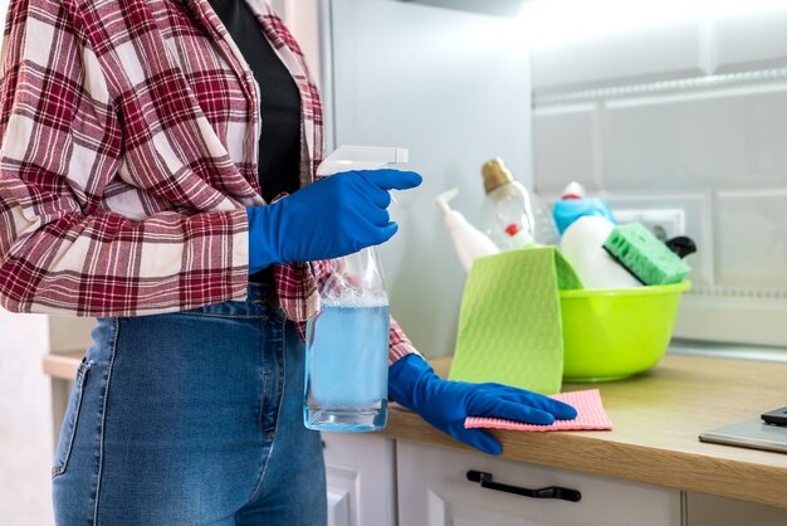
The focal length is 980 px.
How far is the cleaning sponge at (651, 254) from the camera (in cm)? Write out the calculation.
Opposite edges: (613, 228), (681, 282)
True size ~ 11.8 cm
Size in the image = sqrt((681 - 613)**2 + (282 - 228)**2) = 87 px
Depth = focal length * true size / size in the image = 980 * 11.8 / 87 = 132.9 cm
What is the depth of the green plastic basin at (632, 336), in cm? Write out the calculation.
Opposite edges: (560, 291), (686, 291)
True size ~ 16.7 cm
Size in the image = 686 - 560 = 126 px
Depth = focal length * true size / size in the image = 980 * 16.7 / 126 = 129.9 cm
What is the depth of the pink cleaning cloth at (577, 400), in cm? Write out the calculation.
Opposite edges: (465, 422), (610, 419)
True size ~ 15.7 cm
Size in the image = sqrt((610 - 465)**2 + (422 - 419)**2) = 145 px
Depth = focal length * true size / size in the image = 980 * 15.7 / 145 = 106.1 cm
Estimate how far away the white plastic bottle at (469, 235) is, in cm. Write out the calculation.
Opposite edges: (439, 195), (480, 258)
True size ~ 11.0 cm
Size in the image = sqrt((480 - 439)**2 + (258 - 195)**2) = 75 px
Depth = focal length * true size / size in the image = 980 * 11.0 / 75 = 143.7 cm
